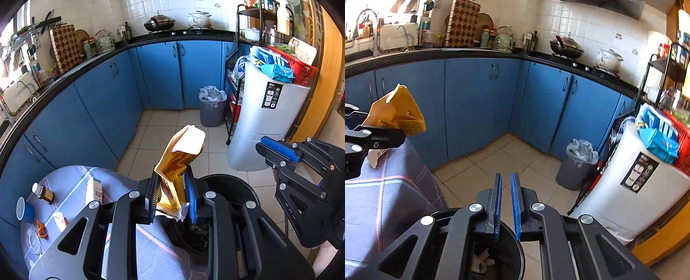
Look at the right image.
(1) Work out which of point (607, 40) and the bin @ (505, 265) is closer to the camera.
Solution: the bin @ (505, 265)
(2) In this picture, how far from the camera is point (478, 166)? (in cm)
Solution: 113.0cm
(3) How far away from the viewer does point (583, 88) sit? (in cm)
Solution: 101.0cm
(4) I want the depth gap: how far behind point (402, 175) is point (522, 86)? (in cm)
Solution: 105.2cm
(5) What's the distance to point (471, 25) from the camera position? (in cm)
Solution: 101.9cm
